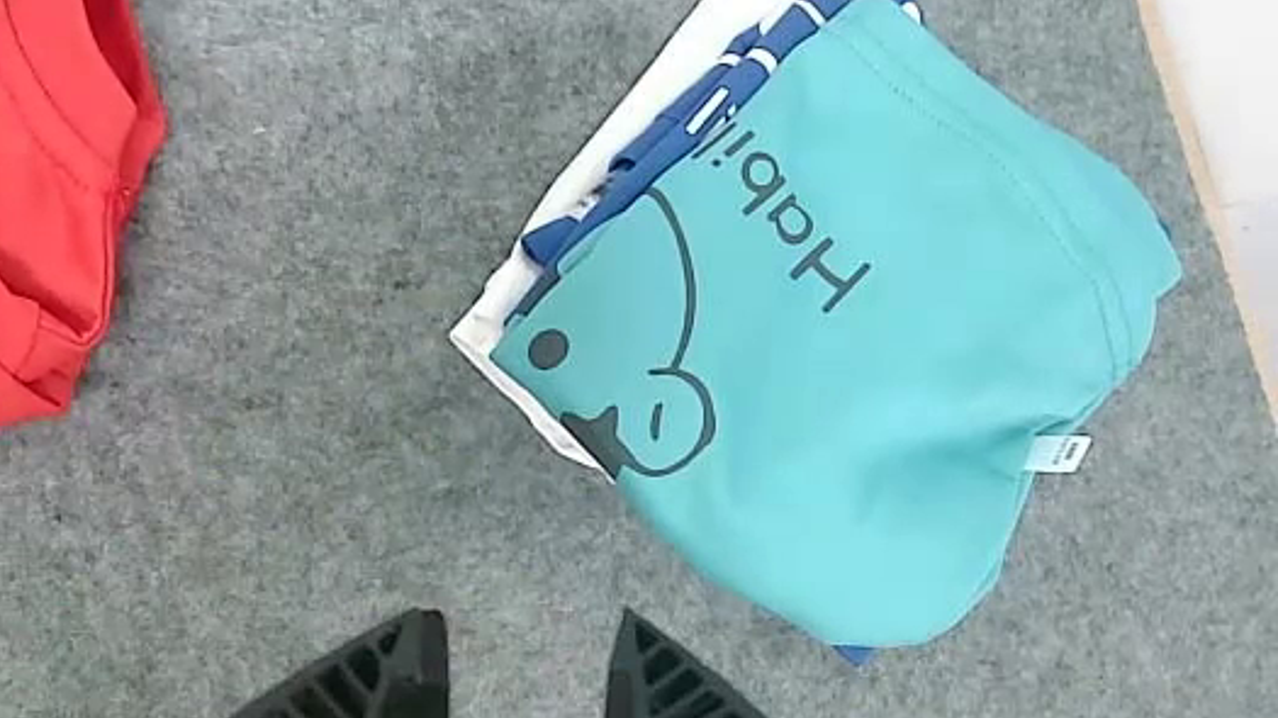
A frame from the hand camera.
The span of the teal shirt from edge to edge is 5.1 in.
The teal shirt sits 11.7 in from the camera.
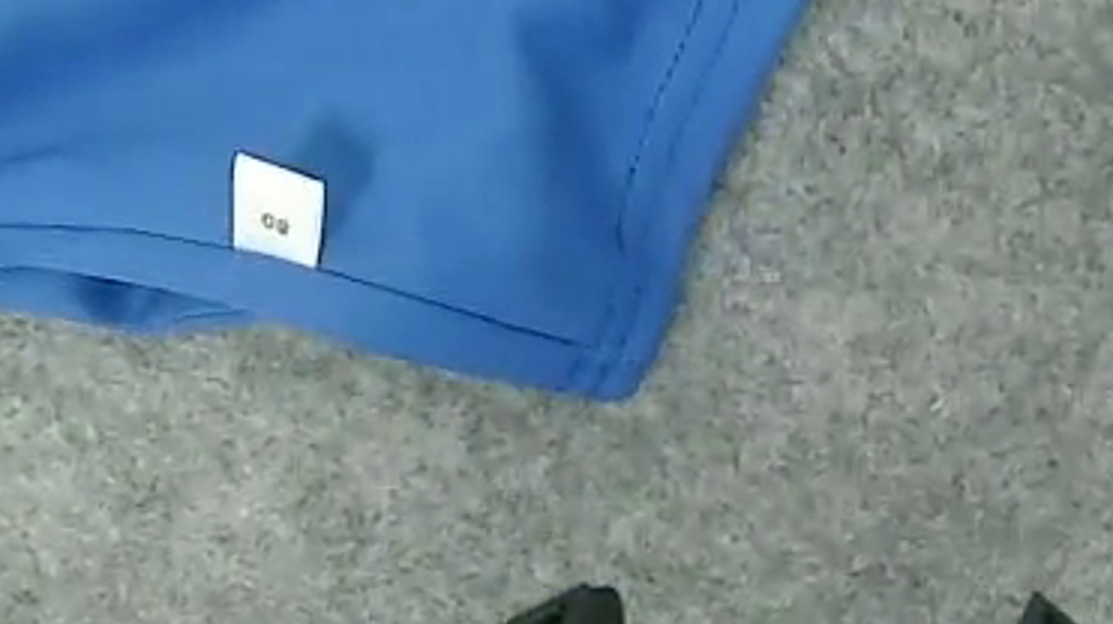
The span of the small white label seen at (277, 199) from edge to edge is 0.6 in.
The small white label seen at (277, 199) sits 9.3 in from the camera.
